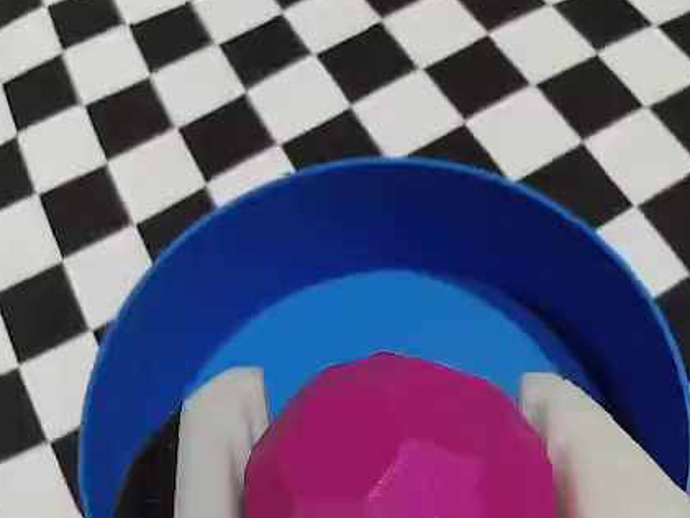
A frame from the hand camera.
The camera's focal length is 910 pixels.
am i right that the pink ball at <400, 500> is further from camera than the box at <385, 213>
No
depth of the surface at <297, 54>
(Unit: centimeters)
22.8 cm
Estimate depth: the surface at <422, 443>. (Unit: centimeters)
8.3 cm
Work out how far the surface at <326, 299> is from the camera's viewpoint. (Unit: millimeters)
193 mm
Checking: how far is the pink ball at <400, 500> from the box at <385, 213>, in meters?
0.100 m
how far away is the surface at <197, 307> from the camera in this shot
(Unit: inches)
6.8 in
